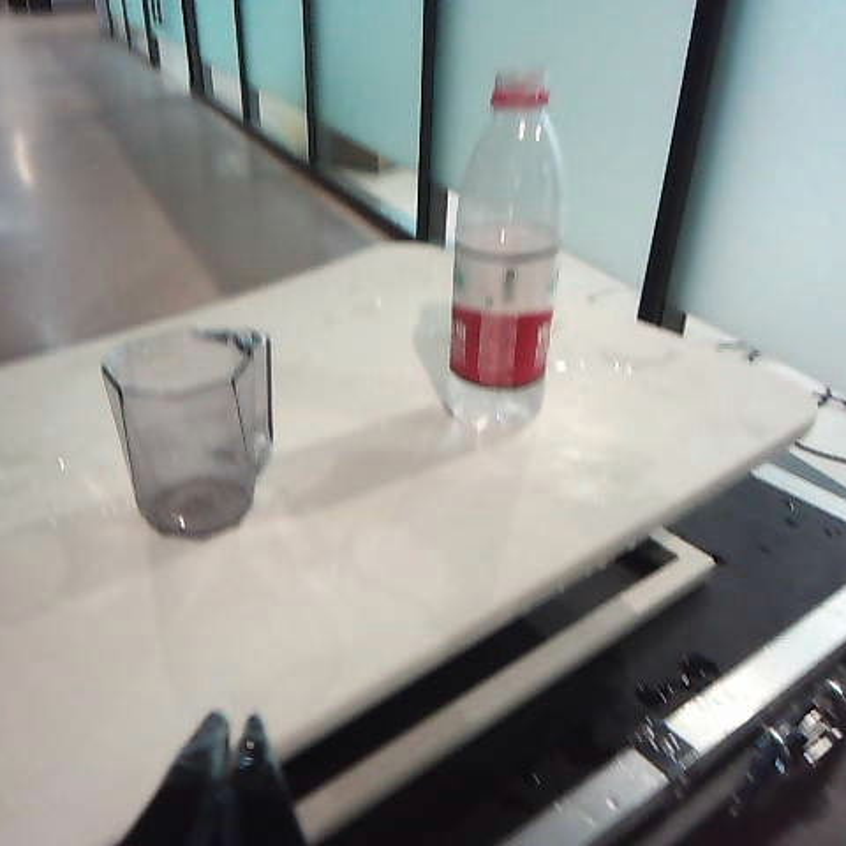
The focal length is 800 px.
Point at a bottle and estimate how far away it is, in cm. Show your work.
Location: (506, 256)
Opposite edges: (480, 434), (525, 72)
Size in the image = √((525 − 480)² + (434 − 72)²) = 365 px
True size ≈ 22.6 cm
Depth = focal length × true size / size in the image = 800 × 22.6 / 365 = 49.5 cm
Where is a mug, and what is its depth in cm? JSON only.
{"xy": [192, 429], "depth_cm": 41.5}
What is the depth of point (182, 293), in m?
2.483
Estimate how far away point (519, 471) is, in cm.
50.3
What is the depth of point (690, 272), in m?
1.474
